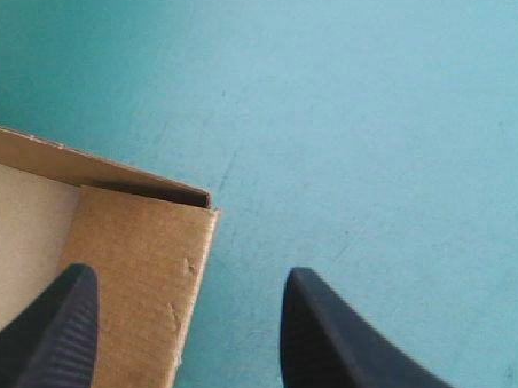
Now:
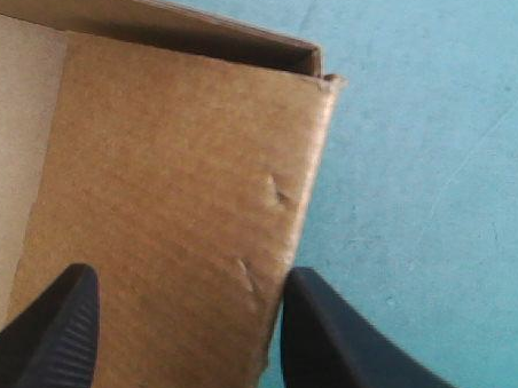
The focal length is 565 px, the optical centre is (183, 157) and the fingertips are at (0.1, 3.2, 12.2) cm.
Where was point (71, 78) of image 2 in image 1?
[81, 212]
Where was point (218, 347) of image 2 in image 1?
[155, 355]
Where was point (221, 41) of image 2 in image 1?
[165, 190]
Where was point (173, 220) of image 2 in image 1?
[135, 288]
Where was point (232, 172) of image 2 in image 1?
[167, 257]
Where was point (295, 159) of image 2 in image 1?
[197, 249]
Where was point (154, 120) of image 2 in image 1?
[128, 234]
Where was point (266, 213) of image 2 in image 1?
[183, 277]
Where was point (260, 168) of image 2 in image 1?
[181, 254]
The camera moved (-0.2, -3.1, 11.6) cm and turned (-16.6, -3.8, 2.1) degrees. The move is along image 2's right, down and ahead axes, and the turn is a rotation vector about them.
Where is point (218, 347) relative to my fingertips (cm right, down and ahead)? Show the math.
In image 1: (155, 355)
Lens distortion: small
With the camera's turn undone = (155, 355) rotated by (16.6, 3.8, -2.1) degrees = (197, 184)
Disparity in y = 184 - 347 = -163 px
Pixels from centre = 184 - 157 = 27 px
Depth = (focal length * move down - pixels from centre * move ahead) / disparity = (565 * (-3.1) - 27 * 11.6) / (-163) = (-1751.5 - 313.2) / (-163) = -2064.7 / (-163) = 12.7 cm
Right of the camera = (x - centre x) * depth / focal length = (218 - 183) * 12.7 / 565 = 0.8 cm
Down from the camera = (y - centre y) * depth / focal length = (347 - 157) * 12.7 / 565 = 4.3 cm
From the fingertips = (right, down, depth) - fingertips = (0.8, 4.3, 12.7) - (0.1, 3.2, 12.2) = (0.7, 1.1, 0.5) cm
Is that point where the fingertips would close? maybe
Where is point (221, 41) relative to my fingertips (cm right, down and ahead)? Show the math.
In image 1: (165, 190)
Lens distortion: small, but the point shifts too little to triangulate reliably
Depth ≈ 13.6 cm
Right of the camera = (x - centre x) * depth / focal length = (221 - 183) * 13.6 / 565 = 0.9 cm
Down from the camera = (y - centre y) * depth / focal length = (41 - 157) * 13.6 / 565 = -2.8 cm
From the fingertips = (right, down, depth) - fingertips = (0.9, -2.8, 13.6) - (0.1, 3.2, 12.2) = (0.8, -6.0, 1.4) cm
Is that point where the fingertips would close? no
